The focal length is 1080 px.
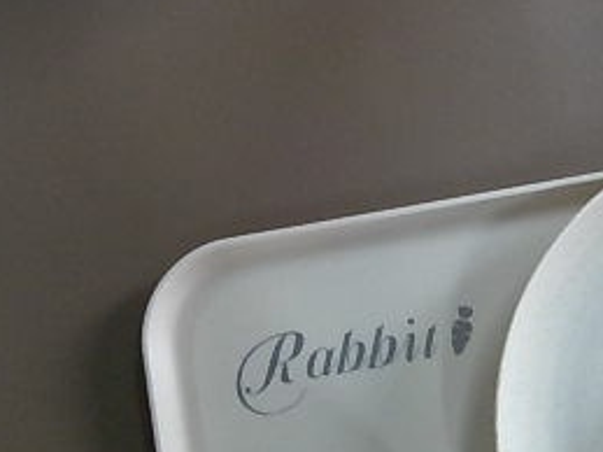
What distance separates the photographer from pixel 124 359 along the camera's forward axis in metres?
0.393

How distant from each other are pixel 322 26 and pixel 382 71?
1.14 inches

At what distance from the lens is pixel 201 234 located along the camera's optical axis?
0.399m

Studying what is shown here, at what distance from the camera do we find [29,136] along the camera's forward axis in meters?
0.409

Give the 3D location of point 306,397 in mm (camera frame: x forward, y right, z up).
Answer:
(385, 2, -61)

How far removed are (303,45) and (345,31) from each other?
0.017 meters

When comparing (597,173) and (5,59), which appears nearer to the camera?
(597,173)

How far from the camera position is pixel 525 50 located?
1.317 ft

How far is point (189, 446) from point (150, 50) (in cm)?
14.9

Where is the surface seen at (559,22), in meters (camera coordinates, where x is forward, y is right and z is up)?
(0.402, 0.097, 0.077)

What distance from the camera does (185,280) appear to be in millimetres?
388

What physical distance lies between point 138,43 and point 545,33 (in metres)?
0.155

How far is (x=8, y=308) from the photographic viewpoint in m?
0.399

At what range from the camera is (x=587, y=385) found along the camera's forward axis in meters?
0.374

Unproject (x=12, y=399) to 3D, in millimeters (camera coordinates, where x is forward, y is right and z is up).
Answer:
(394, -105, -63)

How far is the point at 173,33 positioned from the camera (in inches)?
16.22

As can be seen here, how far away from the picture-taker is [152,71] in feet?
1.345

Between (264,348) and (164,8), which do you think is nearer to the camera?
(264,348)

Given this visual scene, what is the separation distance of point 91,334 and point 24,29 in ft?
0.399

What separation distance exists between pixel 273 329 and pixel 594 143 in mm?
136
